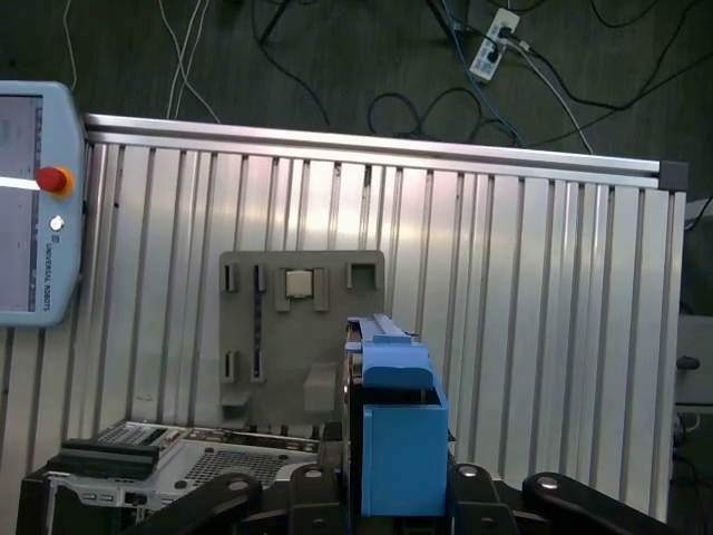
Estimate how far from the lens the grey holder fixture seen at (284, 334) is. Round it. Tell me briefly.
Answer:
Depth: 55 centimeters.
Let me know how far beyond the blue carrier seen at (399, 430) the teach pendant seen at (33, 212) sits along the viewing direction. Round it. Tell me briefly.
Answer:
I'd say 42 centimeters.
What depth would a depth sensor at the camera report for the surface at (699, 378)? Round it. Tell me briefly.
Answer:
100 centimeters, roughly.
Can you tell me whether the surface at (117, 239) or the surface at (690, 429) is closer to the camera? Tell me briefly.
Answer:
The surface at (117, 239) is in front.
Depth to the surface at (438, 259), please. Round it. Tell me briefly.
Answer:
57 centimeters from the camera.
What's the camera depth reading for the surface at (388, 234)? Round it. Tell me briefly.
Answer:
I'd estimate 57 centimeters.
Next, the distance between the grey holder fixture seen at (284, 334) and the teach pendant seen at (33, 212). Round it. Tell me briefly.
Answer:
Around 34 centimeters, point to point.
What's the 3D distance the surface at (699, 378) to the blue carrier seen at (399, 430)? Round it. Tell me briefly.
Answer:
Close to 121 centimeters.
